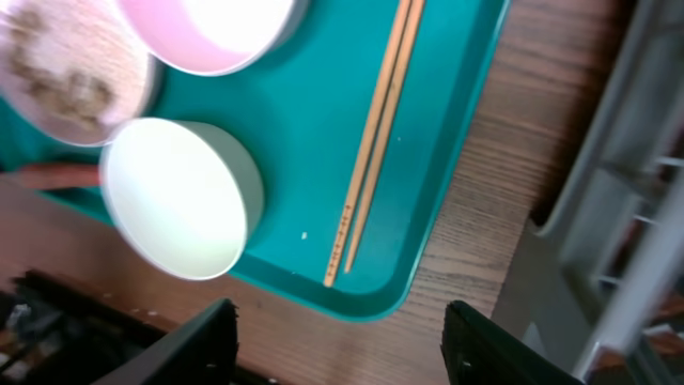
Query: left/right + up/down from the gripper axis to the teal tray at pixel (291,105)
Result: 3 cm left; 3 cm up
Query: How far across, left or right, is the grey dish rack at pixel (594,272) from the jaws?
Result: 10 cm right
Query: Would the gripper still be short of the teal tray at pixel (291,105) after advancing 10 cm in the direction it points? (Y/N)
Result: Y
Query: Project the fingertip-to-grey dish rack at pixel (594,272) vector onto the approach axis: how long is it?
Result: 4 cm
